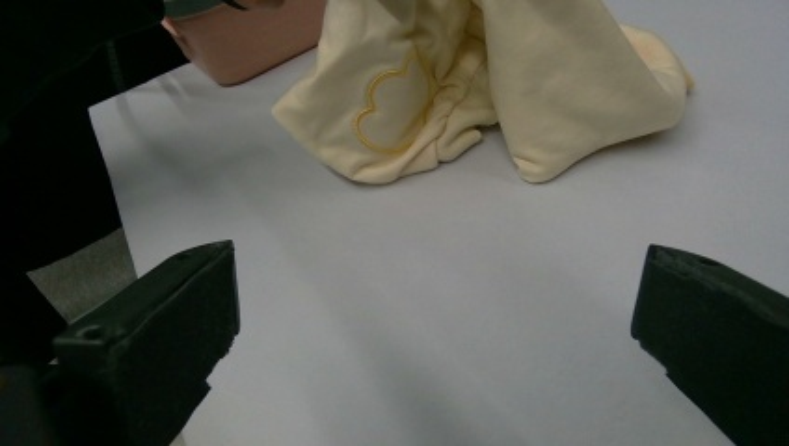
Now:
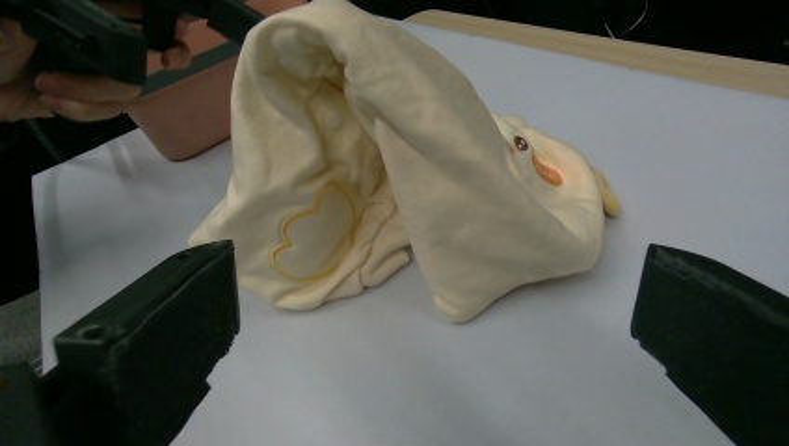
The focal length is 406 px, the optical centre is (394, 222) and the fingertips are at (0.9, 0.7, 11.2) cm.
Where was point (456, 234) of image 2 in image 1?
[547, 83]
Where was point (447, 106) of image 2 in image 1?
out of view
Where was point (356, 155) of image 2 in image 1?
[440, 24]
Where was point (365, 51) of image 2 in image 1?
out of view
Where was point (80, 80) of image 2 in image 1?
out of view
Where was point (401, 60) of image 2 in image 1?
out of view
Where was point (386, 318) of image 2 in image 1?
[463, 185]
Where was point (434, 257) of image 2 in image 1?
[522, 109]
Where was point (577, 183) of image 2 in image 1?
[655, 55]
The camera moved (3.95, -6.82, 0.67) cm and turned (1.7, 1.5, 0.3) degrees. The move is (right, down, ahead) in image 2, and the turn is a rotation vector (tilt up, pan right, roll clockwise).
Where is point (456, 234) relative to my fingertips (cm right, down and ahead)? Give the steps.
Same point in image 1: (547, 83)
Lens distortion: small
Without the rotation = (547, 83) rotated by (-1.7, -1.5, -0.3) degrees = (533, 97)
Parallax in y = 97 - 234 = -137 px
Pixels from centre = 97 - 222 = -125 px
Depth = (focal length × move down - pixels from centre × move ahead) / parallax = (406 × (-6.82) - (-125) × 0.67) / (-137) = (-2768.92 - (-83.75)) / (-137) = -2685.17 / (-137) = 19.6 cm
Right of the camera = (x - centre x) × depth / focal length = (456 - 394) × 19.6 / 406 = 3.0 cm
Down from the camera = (y - centre y) × depth / focal length = (234 - 222) × 19.6 / 406 = 0.6 cm
Offset = (right, down, depth) - fingertips = (3.0, 0.6, 19.6) - (0.9, 0.7, 11.2) = (2.1, -0.1, 8.4) cm
Between the fingers? no
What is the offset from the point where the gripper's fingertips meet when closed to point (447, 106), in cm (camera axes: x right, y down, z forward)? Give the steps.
Same point in image 1: out of view, so can't triangulate
Depth ≈ 16.8 cm
Right of the camera = (x - centre x) × depth / focal length = (447 - 394) × 16.8 / 406 = 2.2 cm
Down from the camera = (y - centre y) × depth / focal length = (106 - 222) × 16.8 / 406 = -4.8 cm
Offset = (right, down, depth) - fingertips = (2.2, -4.8, 16.8) - (0.9, 0.7, 11.2) = (1.3, -5.5, 5.6) cm
Between the fingers? no
